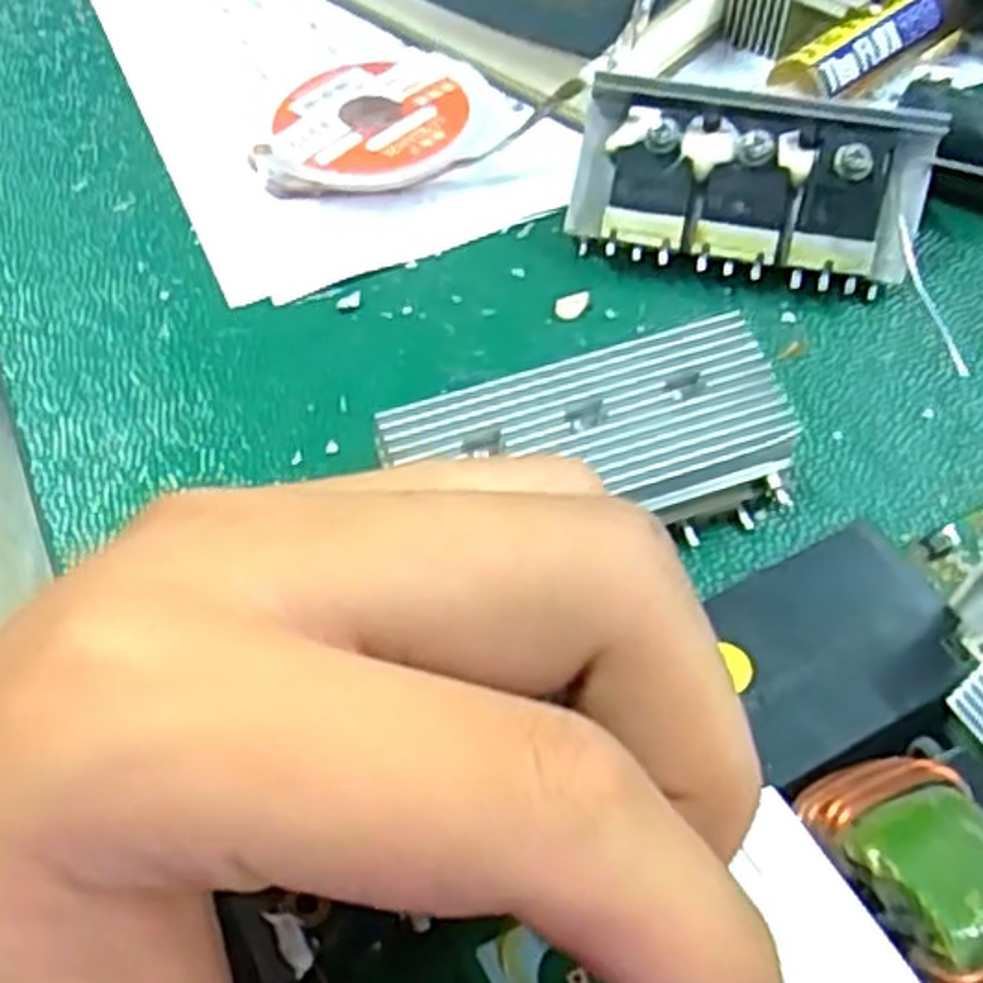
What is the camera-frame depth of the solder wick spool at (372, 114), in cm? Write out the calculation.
Edges: (249, 153), (493, 109)
Physical span parallel to the image plane ≈ 5.6 cm
Apparent span = sqrt((493 - 249)^2 + (153 - 109)^2) = 248 px
Focal length ≈ 1060 px
Depth = focal length * physical span / apparent span = 1060 * 5.6 / 248 = 23.9 cm
